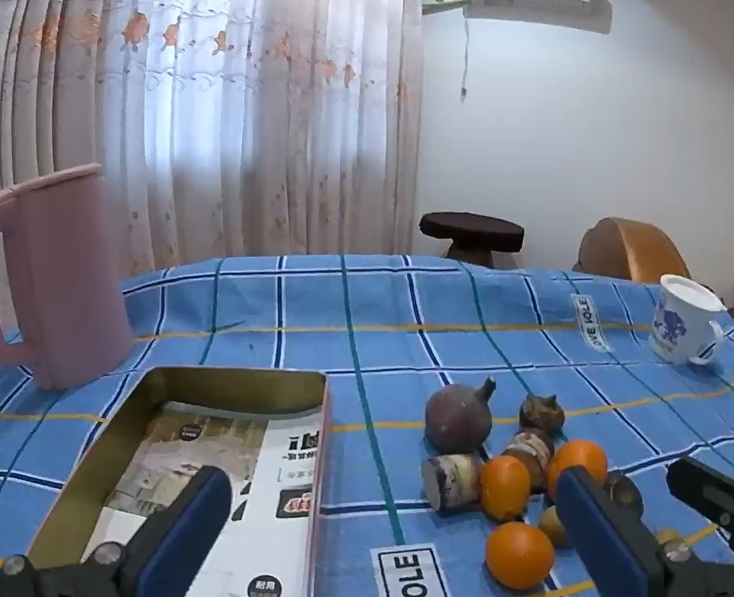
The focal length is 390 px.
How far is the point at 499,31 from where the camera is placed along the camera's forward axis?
2.050m

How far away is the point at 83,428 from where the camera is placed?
25.3 cm

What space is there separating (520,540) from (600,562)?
114 mm

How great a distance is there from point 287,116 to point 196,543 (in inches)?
60.90

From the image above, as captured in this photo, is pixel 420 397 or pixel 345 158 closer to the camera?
pixel 420 397

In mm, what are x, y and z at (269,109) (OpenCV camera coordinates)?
(-366, -718, 1319)

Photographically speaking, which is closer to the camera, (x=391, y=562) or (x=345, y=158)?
(x=391, y=562)

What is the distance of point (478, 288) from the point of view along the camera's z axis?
0.461m

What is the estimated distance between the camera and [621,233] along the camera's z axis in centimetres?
128.3

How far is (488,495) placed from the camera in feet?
0.656

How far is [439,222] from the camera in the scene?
83.06 inches

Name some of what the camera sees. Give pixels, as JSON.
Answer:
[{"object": "pink jug", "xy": [52, 279]}, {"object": "pink tin", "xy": [310, 496]}]

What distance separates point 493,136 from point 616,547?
2.652 meters

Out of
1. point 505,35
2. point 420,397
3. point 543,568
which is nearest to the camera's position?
point 543,568

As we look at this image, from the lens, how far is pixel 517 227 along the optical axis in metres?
2.118

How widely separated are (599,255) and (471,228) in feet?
2.349

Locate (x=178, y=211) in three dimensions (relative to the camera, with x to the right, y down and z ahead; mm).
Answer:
(-609, -300, 1147)

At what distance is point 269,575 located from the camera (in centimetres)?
16.3
